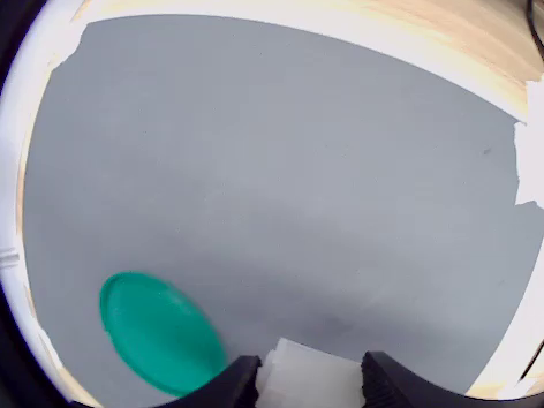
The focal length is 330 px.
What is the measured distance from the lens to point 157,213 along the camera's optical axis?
0.150 meters

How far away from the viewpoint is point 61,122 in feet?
0.547

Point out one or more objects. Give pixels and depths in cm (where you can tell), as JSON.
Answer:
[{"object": "green lid", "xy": [158, 332], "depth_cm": 15.0}, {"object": "grey mat", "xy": [304, 178], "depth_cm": 13.7}, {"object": "white terminal", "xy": [309, 383]}]

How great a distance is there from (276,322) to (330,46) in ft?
0.423

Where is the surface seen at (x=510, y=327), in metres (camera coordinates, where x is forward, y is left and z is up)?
(0.118, -0.131, -0.076)

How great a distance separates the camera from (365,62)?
13.1 cm

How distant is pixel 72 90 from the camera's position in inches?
6.50

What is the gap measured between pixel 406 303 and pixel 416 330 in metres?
0.017

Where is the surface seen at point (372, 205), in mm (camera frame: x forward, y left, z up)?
(132, -41, -1)

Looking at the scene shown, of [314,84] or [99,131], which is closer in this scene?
[314,84]

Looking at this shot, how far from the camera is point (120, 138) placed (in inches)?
6.05

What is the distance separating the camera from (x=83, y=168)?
16.0 centimetres

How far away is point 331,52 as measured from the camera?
0.133 meters

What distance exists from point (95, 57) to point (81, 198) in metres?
0.099

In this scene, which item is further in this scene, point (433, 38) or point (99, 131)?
point (99, 131)

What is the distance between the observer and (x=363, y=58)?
0.131m

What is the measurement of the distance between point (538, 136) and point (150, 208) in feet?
0.694
